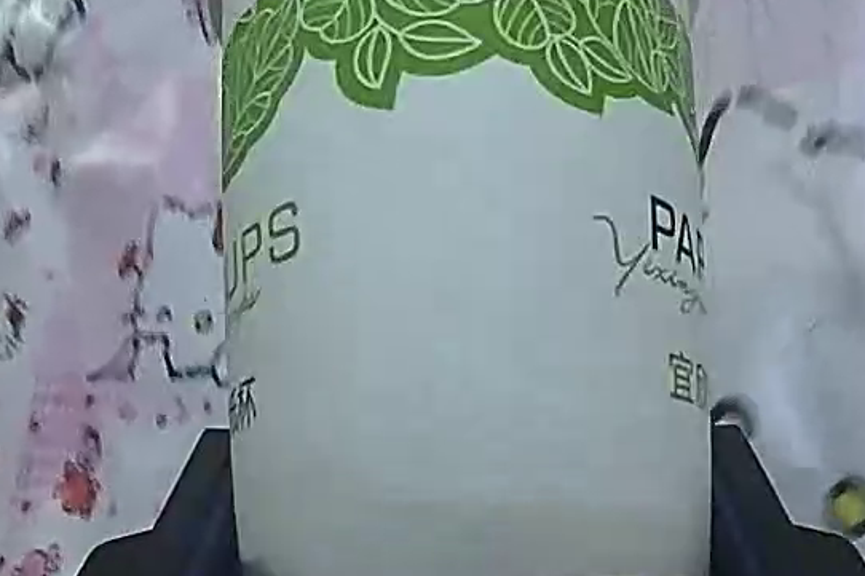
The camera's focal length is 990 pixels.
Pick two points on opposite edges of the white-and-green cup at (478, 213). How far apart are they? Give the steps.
True size ≈ 5.5 cm
Opposite edges: (223, 222), (701, 207)
Size in the image = √((701 - 223)² + (222 - 207)²) = 478 px
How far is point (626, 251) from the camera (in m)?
0.10
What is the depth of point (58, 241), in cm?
24.7
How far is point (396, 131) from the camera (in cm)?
10.2
